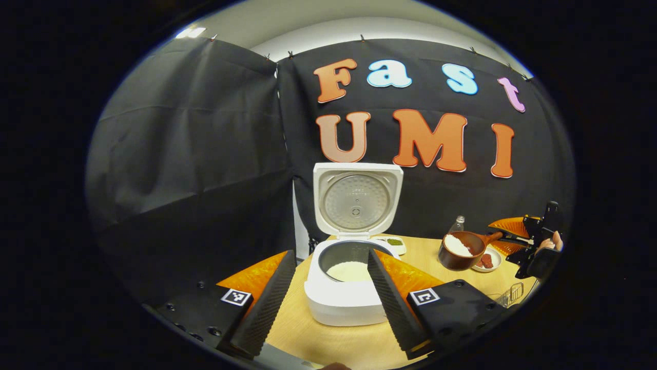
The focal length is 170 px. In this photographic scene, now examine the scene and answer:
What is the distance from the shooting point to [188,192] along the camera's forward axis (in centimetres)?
46.7

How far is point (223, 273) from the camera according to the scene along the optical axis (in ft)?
1.93

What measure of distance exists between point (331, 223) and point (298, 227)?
81.1 centimetres

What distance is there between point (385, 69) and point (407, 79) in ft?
0.48

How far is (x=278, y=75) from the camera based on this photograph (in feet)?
3.11

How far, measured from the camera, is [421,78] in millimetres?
535

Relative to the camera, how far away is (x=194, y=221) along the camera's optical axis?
0.49 meters

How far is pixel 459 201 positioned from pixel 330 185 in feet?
2.02

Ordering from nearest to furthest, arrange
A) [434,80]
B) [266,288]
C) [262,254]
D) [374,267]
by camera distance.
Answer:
[266,288]
[374,267]
[434,80]
[262,254]

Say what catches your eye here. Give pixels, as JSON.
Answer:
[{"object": "white rice cooker", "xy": [345, 288]}, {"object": "wooden spoon", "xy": [462, 249]}, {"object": "pale wooden table", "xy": [339, 341]}]

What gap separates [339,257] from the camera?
1.629ft

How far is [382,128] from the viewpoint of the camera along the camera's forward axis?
73.3 cm

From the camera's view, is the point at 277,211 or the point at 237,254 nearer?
the point at 237,254

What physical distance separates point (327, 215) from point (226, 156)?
547 millimetres

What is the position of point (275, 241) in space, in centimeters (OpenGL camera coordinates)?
(-35.4, -40.6, -100.1)

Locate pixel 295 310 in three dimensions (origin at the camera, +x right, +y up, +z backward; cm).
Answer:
(-9.4, -40.3, -34.2)

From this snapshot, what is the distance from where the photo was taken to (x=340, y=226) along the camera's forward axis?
50.6 centimetres

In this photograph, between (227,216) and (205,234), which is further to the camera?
(227,216)
